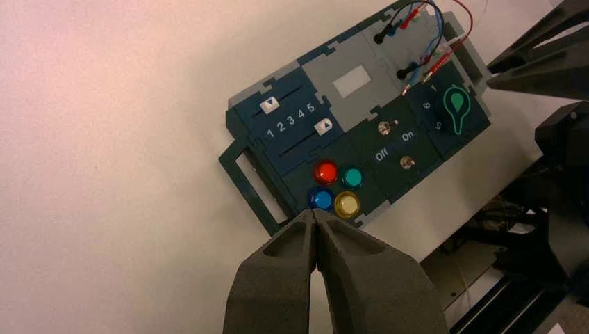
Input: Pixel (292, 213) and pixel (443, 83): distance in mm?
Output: 274
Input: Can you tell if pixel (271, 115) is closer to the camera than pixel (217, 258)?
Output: yes
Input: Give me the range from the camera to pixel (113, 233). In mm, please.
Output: 382
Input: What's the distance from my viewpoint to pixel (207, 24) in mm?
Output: 434
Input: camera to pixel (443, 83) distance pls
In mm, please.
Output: 411
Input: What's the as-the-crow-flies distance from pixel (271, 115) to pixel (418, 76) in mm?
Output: 209
